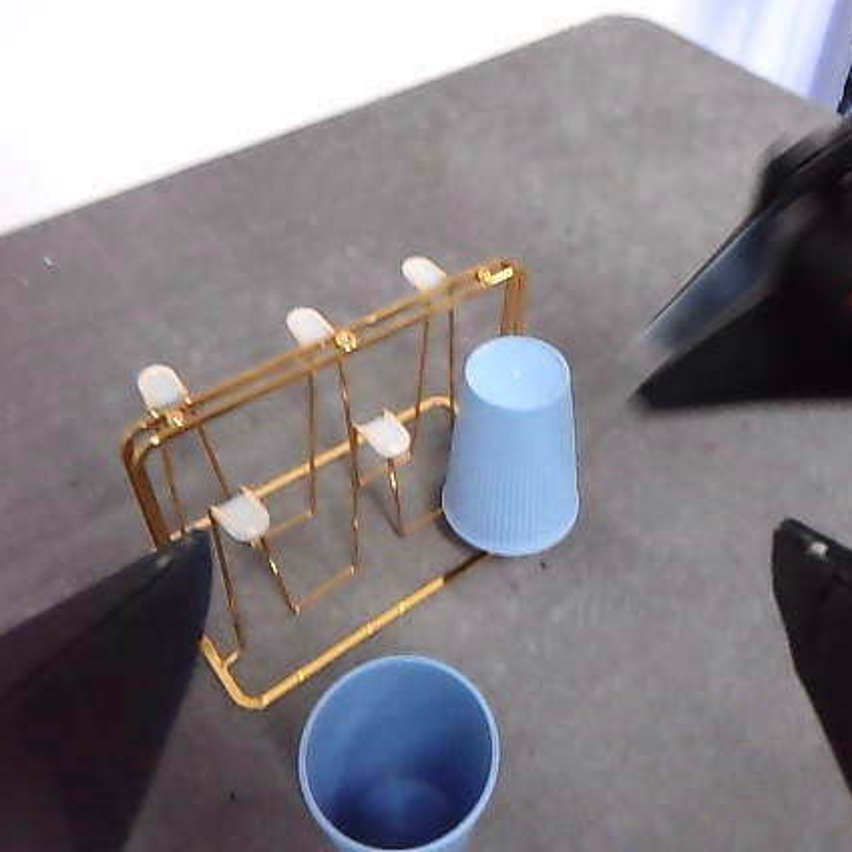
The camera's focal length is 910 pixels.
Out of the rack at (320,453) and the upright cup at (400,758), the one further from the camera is the rack.
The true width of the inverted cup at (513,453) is 71 mm.
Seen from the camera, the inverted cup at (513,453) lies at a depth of 491 mm.
